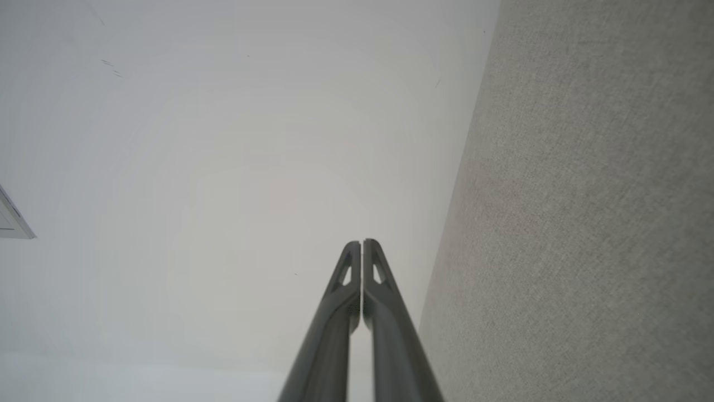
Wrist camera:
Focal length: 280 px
Along the camera's viewing axis, point (x=232, y=83) is 0.48 m out.
Point (x=232, y=83) and point (x=365, y=86) are 0.23 m apart.
Of point (x=598, y=328) and point (x=298, y=99), the shallower in depth is point (x=598, y=328).
Along the camera's viewing axis, point (x=617, y=46) is 0.15 m out.
Point (x=365, y=86) is at a depth of 0.49 m.
The distance from the camera to point (x=444, y=154) is 0.55 m.
